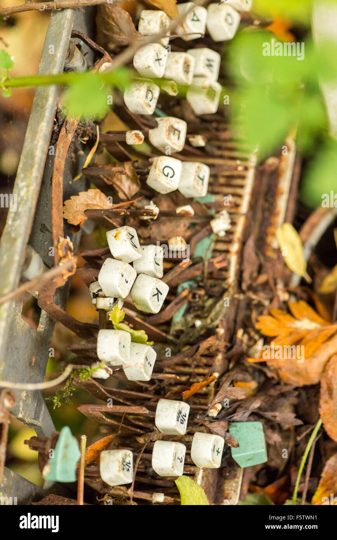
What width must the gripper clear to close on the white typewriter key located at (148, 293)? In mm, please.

14 millimeters

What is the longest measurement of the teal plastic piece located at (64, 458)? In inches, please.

0.7 inches

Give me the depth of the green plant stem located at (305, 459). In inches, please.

11.9 inches

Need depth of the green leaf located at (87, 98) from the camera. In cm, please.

24.2 centimeters

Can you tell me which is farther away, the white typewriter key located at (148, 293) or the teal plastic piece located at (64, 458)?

the white typewriter key

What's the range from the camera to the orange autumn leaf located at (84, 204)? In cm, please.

27.7 centimeters

